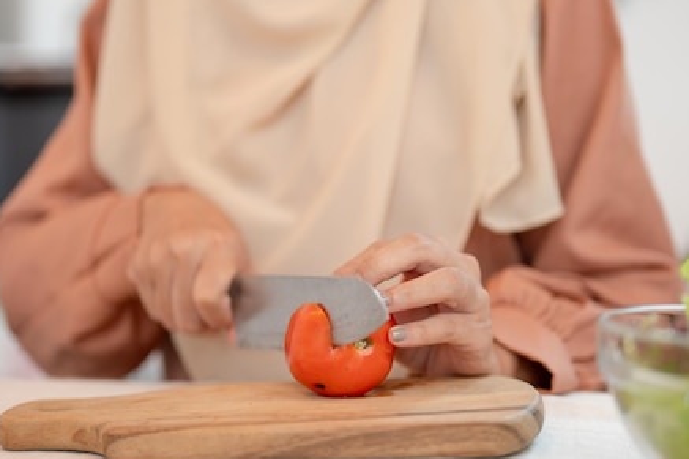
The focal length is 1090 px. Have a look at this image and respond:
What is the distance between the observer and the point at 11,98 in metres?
2.59

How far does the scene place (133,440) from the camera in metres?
0.68

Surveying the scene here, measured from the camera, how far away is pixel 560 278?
3.53 ft

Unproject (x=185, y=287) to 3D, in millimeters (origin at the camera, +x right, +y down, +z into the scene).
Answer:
(-143, 52, 970)

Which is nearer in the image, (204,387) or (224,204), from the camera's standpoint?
(204,387)

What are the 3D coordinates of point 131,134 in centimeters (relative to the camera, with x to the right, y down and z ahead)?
(-24, -11, 120)

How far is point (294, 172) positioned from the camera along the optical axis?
113 cm

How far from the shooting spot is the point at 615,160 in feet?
3.61

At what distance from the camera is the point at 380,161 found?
1066mm

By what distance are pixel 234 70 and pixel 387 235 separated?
0.84 feet

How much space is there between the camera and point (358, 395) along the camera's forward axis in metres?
0.77

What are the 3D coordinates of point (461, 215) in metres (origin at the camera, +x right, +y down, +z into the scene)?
(0.11, -0.01, 1.06)

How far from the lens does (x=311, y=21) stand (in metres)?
1.12

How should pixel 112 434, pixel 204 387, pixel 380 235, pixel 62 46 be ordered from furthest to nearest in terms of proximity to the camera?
pixel 62 46 → pixel 380 235 → pixel 204 387 → pixel 112 434

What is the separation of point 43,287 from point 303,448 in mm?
575

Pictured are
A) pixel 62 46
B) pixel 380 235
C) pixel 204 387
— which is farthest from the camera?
pixel 62 46

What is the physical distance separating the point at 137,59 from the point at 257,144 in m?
0.19

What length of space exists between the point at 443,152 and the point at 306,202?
151 millimetres

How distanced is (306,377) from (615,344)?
24cm

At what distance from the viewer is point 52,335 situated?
1.16 meters

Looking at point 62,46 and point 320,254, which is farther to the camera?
point 62,46

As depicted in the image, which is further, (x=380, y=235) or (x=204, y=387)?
(x=380, y=235)

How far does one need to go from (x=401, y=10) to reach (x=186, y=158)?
10.7 inches
